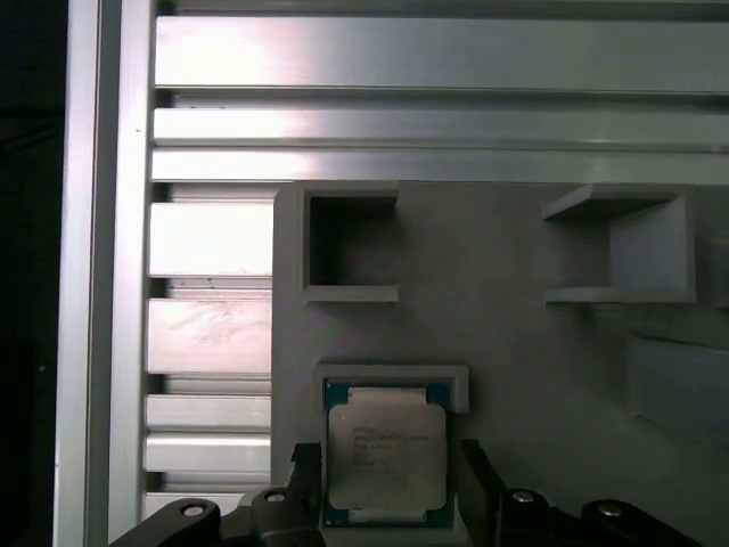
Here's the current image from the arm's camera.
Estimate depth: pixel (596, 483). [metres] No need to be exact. 0.18 metres
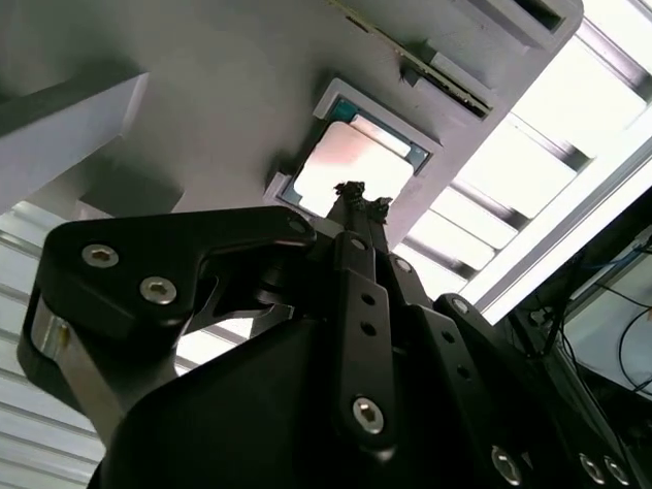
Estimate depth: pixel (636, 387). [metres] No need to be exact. 1.34 metres
